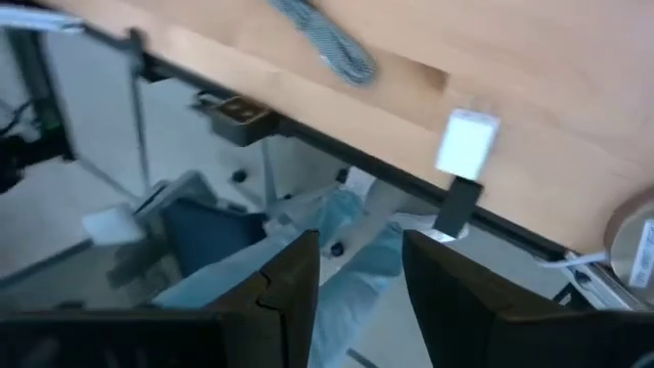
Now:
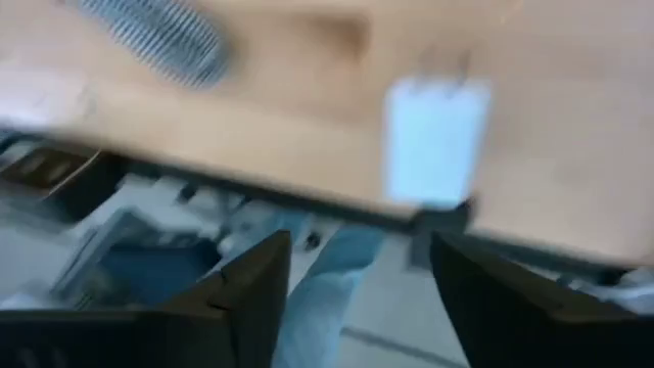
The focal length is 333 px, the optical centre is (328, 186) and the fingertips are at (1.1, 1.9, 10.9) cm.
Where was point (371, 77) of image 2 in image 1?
[443, 105]
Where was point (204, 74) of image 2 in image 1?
[357, 82]
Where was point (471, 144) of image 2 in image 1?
[485, 148]
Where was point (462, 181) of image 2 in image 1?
[476, 172]
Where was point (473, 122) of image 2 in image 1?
[489, 136]
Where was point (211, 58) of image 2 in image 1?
[368, 75]
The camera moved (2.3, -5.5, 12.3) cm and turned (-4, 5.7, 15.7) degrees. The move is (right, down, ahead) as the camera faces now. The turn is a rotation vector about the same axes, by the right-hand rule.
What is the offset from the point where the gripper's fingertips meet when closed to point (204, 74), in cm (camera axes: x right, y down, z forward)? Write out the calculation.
Match in image 1: (357, 82)
Lens distortion: small
Without the rotation = (357, 82) rotated by (4, -5.7, -15.7) degrees = (291, 57)
Shift in x = 291 - 204 = 87 px
Pixels from centre = 291 - 328 = -37 px
Depth = (focal length · move right - pixels from centre · move ahead) / shift = (333 · 2.3 - (-37) · 12.3) / 87 = (765.9 - (-455.1)) / 87 = 1221 / 87 = 14.0 cm
Right of the camera = (x - centre x) · depth / focal length = (204 - 328) · 14.0 / 333 = -5.2 cm
Down from the camera = (y - centre y) · depth / focal length = (74 - 186) · 14.0 / 333 = -4.7 cm
Offset = (right, down, depth) - fingertips = (-5.2, -4.7, 14.0) - (1.1, 1.9, 10.9) = (-6.3, -6.6, 3.1) cm
Would the fingertips close on that exact spot? no
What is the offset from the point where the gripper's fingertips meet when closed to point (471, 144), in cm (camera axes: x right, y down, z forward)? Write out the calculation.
Match in image 1: (485, 148)
Lens distortion: small
Without the rotation = (485, 148) rotated by (4, -5.7, -15.7) degrees = (430, 91)
Shift in y = 91 - 144 = -53 px
Pixels from centre = 91 - 186 = -95 px
Depth = (focal length · move down - pixels from centre · move ahead) / shift = (333 · (-5.5) - (-95) · 12.3) / (-53) = (-1831.5 - (-1168.5)) / (-53) = -663 / (-53) = 12.5 cm
Right of the camera = (x - centre x) · depth / focal length = (471 - 328) · 12.5 / 333 = 5.4 cm
Down from the camera = (y - centre y) · depth / focal length = (144 - 186) · 12.5 / 333 = -1.6 cm
Offset = (right, down, depth) - fingertips = (5.4, -1.6, 12.5) - (1.1, 1.9, 10.9) = (4.3, -3.5, 1.6) cm
Would the fingertips close on that exact spot? no
